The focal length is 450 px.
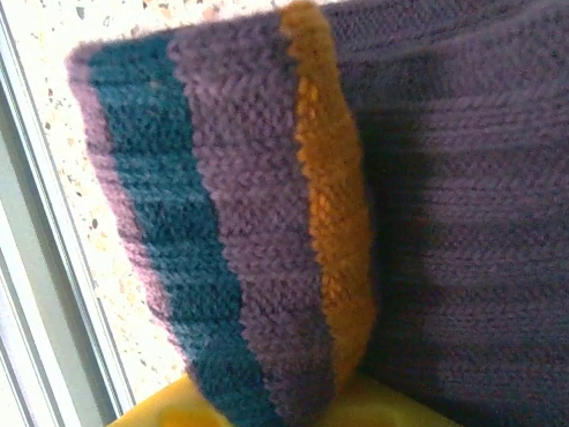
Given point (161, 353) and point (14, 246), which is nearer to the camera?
point (161, 353)

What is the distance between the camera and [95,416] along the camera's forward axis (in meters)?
0.18

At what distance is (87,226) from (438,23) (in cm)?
11.3

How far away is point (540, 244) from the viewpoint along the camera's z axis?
66 millimetres

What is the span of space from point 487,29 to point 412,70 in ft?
0.04

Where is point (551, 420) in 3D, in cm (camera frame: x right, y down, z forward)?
(4.2, 3.3, 7.1)

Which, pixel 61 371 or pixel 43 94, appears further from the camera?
pixel 61 371

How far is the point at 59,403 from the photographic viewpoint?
179 mm

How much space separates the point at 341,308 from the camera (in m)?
0.06

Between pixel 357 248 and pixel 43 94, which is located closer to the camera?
pixel 357 248

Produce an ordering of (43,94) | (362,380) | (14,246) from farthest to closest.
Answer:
1. (14,246)
2. (43,94)
3. (362,380)

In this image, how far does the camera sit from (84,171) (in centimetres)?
13.1

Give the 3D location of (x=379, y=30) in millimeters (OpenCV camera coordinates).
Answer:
(15, -29, 73)

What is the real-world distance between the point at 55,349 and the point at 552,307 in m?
0.17

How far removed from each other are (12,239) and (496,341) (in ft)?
0.55

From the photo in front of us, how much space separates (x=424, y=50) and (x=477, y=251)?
0.03 m

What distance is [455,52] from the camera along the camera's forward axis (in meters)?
0.07

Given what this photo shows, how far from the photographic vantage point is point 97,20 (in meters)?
0.11

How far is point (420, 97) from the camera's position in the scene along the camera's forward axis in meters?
0.07

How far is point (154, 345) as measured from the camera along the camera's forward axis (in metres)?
0.14

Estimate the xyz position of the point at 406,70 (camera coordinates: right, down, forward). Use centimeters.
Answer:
(1.9, -2.2, 6.9)

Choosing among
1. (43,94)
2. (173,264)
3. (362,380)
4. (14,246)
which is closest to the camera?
(173,264)

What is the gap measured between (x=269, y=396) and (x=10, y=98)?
0.519 ft
